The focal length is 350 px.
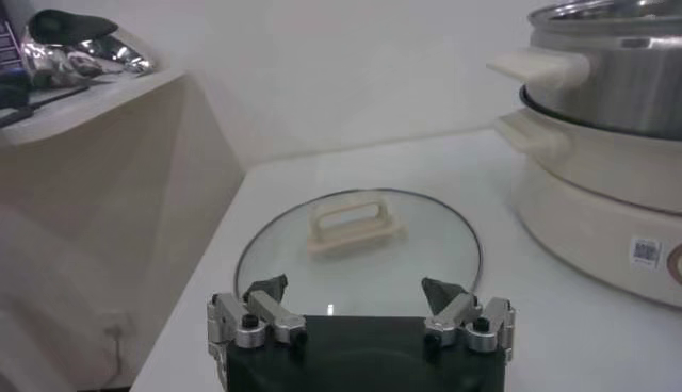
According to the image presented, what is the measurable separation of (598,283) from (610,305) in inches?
1.00

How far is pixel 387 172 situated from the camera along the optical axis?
0.577 meters

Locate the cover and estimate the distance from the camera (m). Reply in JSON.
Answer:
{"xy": [357, 245], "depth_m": 0.425}

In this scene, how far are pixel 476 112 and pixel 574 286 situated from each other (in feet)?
1.354

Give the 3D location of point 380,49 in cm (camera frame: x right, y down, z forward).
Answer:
(6.6, -25.5, 60.2)

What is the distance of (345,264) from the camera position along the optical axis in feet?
1.309

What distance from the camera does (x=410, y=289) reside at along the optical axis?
353 millimetres

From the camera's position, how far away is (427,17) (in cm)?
57.8

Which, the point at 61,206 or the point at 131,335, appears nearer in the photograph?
the point at 61,206

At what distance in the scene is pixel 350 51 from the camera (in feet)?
1.981

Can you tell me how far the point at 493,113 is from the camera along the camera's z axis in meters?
0.658

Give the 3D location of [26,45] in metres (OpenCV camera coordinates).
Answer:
(-0.488, -0.234, 0.536)

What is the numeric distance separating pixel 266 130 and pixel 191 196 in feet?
0.744

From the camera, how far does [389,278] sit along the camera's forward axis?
37.1 cm

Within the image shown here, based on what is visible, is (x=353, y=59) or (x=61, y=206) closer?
(x=353, y=59)

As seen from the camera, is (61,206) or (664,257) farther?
(61,206)

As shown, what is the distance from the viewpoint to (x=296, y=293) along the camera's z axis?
37.4 cm

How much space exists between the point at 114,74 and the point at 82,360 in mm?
905
